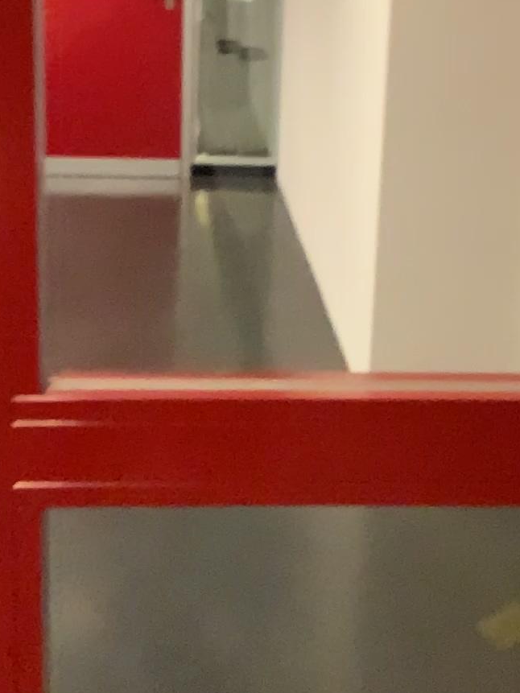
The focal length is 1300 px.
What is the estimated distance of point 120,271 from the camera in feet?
7.07

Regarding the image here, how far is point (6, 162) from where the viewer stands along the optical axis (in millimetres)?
913

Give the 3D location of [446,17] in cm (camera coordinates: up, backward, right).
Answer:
(91, -355, 52)

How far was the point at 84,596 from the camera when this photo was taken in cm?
285

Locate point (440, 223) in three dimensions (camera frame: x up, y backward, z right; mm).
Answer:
(358, -3740, 523)

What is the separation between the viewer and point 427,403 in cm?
101

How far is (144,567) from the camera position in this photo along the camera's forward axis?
2.96 meters

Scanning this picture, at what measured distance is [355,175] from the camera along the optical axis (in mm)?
4061

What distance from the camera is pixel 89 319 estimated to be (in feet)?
7.00

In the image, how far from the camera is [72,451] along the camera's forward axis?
3.26 feet

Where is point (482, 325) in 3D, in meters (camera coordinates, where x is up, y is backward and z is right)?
(0.06, -3.84, 0.66)

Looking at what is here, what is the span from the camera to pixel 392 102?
3626mm

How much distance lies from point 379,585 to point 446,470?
198cm
